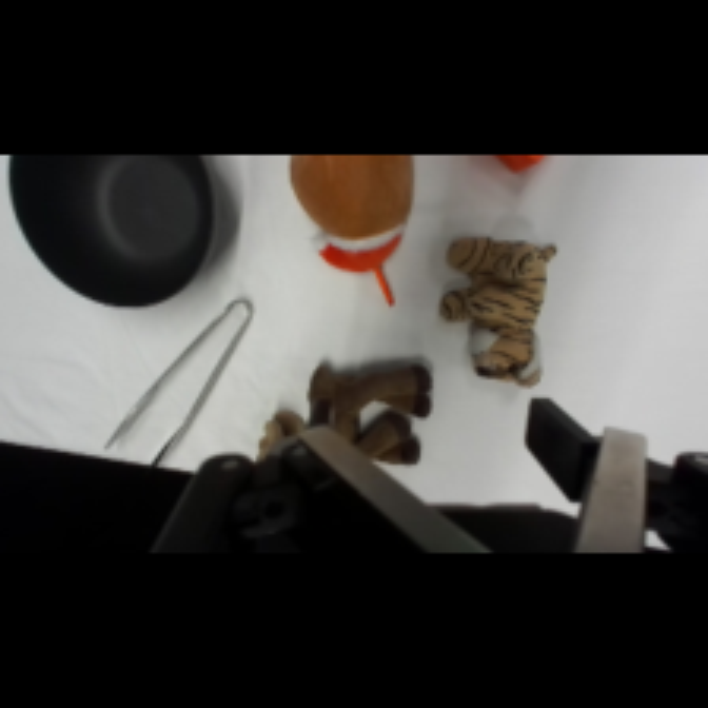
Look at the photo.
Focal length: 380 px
### Range to the tiger seen at 497,308? No need to be exact.
33 centimetres

### Range to pixel 286,210? No need to be exact.
37 centimetres

### Range to pixel 235,298? No need to be exact.
40 centimetres

### Range to pixel 459,459? No need to be exact.
43 centimetres

### Range to pixel 627,184? No need to be exact.
35 centimetres

### Range to pixel 178,421? No need to be exact.
44 centimetres

### Pixel 532,279 is how far from the camera? No need to be exact.
32 centimetres

